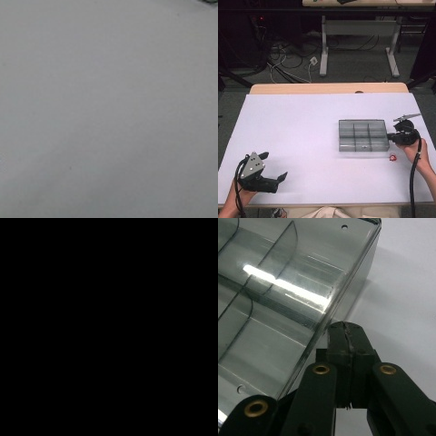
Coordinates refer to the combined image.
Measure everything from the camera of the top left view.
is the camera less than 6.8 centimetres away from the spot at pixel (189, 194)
no
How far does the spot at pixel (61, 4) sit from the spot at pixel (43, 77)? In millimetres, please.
109 millimetres
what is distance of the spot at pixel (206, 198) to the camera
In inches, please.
About 6.3 inches.
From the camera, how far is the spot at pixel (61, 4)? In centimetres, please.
Its depth is about 30.4 centimetres.
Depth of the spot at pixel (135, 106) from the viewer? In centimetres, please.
Approximately 20.7 centimetres.
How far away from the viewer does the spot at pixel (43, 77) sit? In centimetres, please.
Its depth is about 23.4 centimetres.
